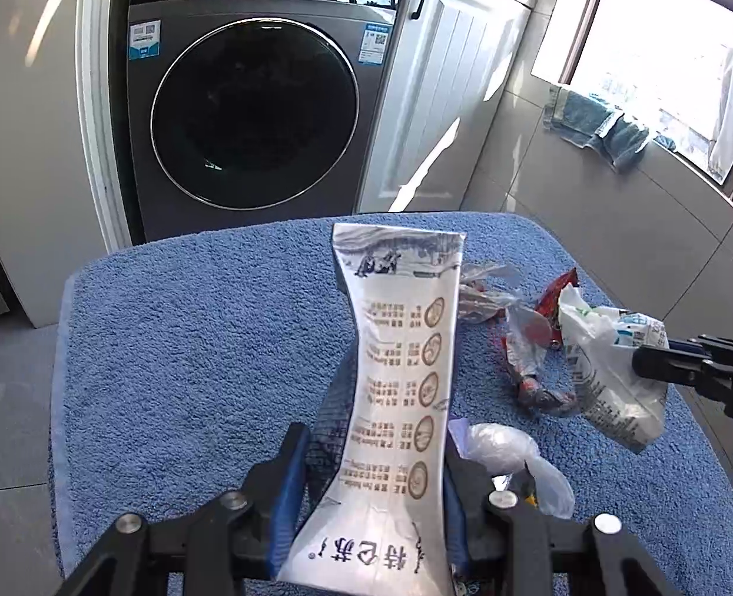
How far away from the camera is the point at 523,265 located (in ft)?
1.31

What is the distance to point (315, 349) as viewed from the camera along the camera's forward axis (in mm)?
257

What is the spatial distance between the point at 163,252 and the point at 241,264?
8.0 centimetres

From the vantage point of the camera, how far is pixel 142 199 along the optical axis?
2.399 feet

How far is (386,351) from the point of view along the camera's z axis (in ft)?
0.36

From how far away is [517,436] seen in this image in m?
0.20

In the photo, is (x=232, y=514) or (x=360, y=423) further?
(x=360, y=423)

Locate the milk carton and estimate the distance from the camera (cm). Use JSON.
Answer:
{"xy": [404, 388], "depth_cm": 10.2}

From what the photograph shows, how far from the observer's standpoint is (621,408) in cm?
16.3

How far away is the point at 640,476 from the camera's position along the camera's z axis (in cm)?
21.9

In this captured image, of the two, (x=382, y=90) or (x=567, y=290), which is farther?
(x=382, y=90)

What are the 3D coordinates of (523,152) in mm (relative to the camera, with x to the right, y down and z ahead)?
(464, -447, 954)

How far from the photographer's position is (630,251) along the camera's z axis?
2.304 ft

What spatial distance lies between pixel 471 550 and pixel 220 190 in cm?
89.1

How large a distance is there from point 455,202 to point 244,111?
799 mm

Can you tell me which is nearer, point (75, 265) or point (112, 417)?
point (112, 417)

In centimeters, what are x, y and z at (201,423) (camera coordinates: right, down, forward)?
(-10.4, 7.6, 20.0)
